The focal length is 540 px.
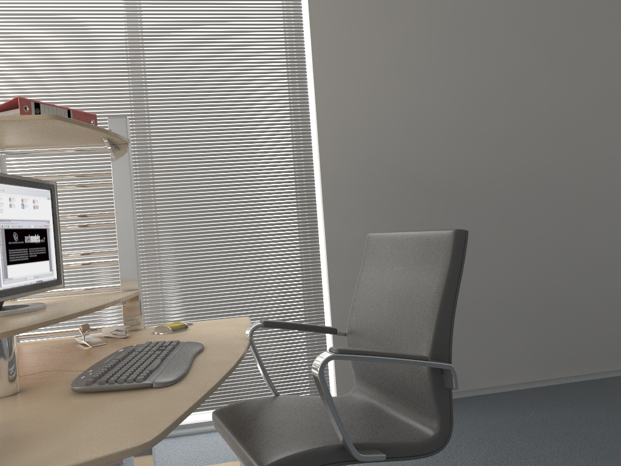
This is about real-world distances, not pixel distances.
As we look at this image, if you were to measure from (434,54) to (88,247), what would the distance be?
2.29 m

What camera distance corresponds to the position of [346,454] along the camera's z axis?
4.35 feet

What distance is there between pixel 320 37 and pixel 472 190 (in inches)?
50.4

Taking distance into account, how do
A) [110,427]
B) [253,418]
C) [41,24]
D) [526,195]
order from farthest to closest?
[526,195] > [41,24] > [253,418] > [110,427]

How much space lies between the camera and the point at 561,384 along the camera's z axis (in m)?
3.33

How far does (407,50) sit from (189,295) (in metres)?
1.92

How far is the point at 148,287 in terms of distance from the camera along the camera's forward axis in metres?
3.00

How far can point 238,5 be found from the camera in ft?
10.2

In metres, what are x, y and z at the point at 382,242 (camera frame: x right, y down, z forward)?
(0.24, 0.03, 1.81)

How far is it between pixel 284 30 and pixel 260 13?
167 mm

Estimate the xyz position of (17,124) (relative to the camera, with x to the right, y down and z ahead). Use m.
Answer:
(-0.89, -0.33, 1.63)

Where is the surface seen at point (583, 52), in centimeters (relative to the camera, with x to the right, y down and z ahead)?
(173, -114, 341)

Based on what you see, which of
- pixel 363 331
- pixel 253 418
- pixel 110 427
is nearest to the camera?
pixel 110 427

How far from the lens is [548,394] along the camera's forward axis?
3.17 meters

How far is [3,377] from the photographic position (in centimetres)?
128

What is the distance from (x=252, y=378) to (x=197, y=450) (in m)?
0.52

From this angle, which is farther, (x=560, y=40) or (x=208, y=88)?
(x=560, y=40)

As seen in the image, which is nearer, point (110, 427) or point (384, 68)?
point (110, 427)

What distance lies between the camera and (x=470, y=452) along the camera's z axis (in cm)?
246

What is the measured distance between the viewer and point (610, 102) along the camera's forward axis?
345cm

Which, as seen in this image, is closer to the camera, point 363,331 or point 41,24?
point 363,331

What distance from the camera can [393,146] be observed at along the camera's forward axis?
3186mm

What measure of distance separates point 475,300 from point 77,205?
2365mm
